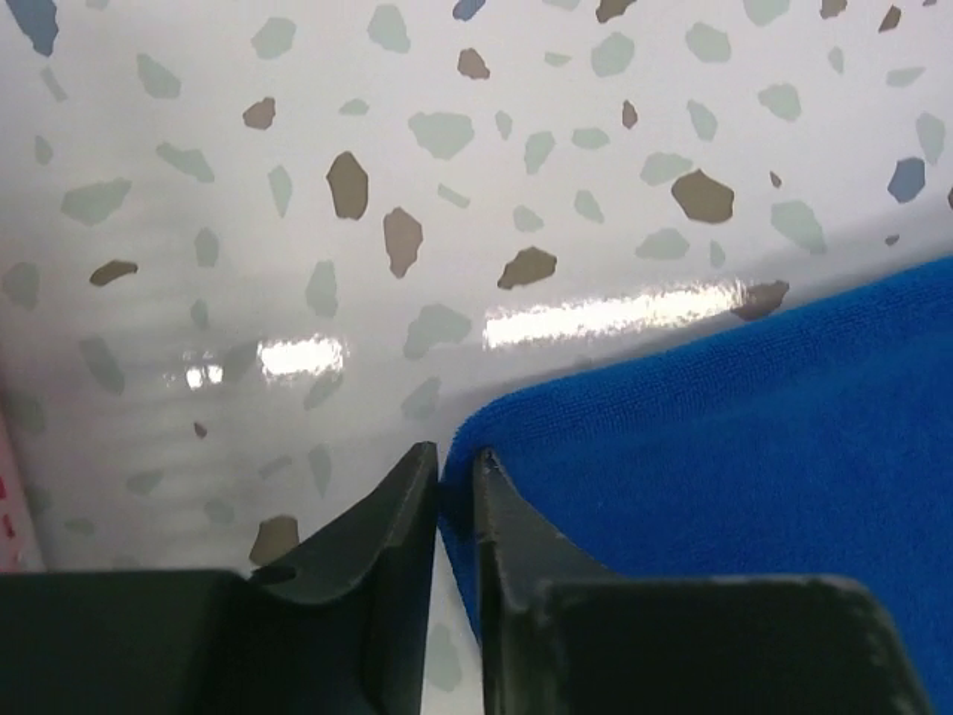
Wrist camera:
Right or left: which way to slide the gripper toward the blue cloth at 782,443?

right

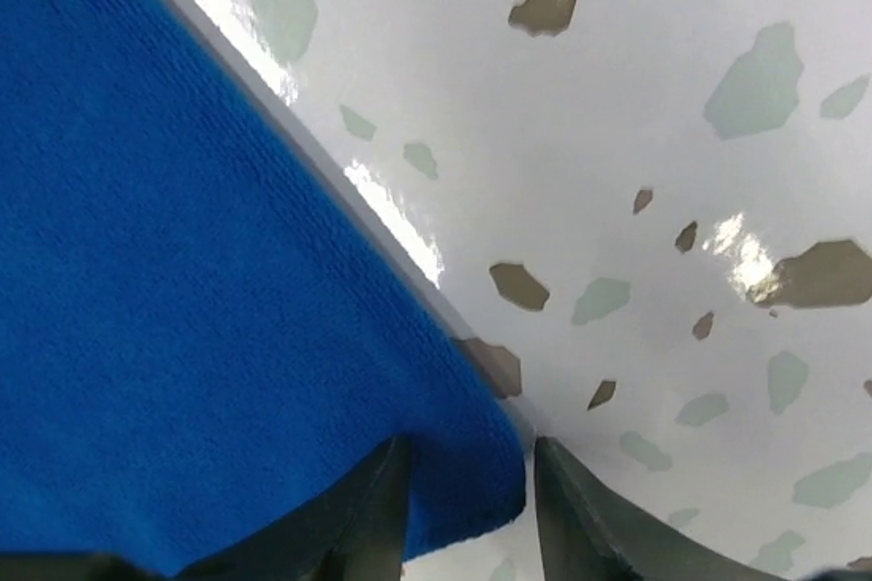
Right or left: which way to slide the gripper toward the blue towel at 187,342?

left

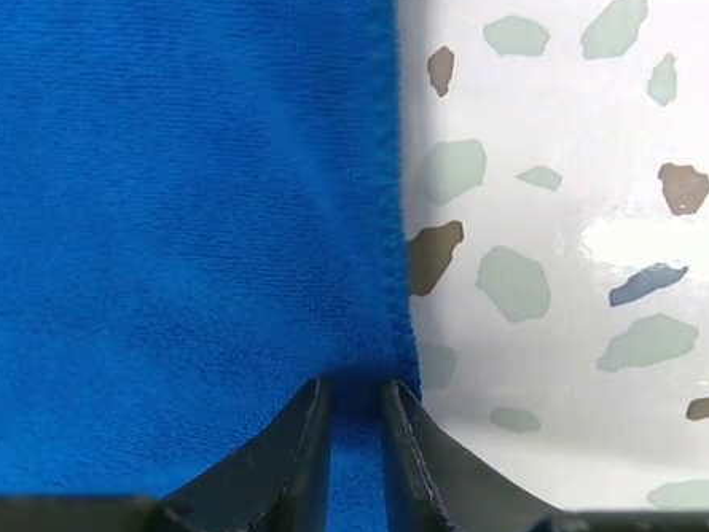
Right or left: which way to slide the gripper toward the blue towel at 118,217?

left

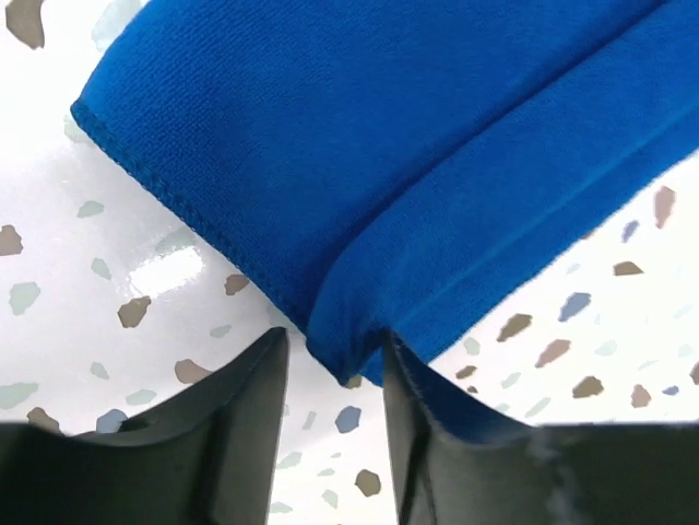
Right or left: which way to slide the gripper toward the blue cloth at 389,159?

right

